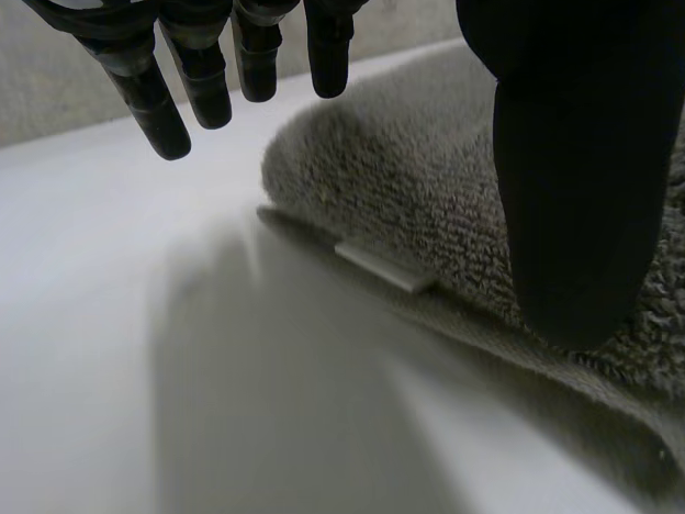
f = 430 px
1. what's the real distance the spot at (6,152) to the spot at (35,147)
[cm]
4.6 cm
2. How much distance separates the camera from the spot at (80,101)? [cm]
57.8 cm
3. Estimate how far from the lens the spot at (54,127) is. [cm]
58.0 cm
